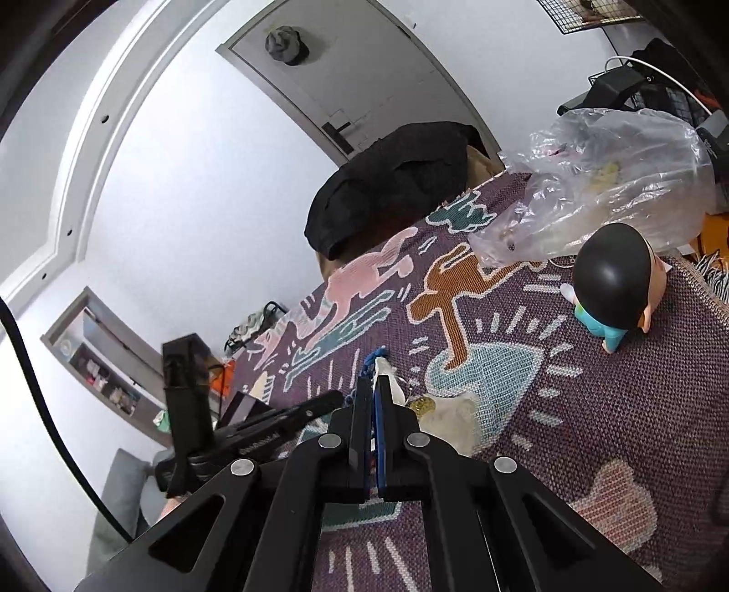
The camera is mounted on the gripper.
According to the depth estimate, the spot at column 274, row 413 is 0.26 meters from the camera.
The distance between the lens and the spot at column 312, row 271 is 1.95 meters.
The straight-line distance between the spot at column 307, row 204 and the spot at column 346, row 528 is 1.74 meters.
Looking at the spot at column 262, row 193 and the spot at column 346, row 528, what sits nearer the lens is the spot at column 346, row 528.
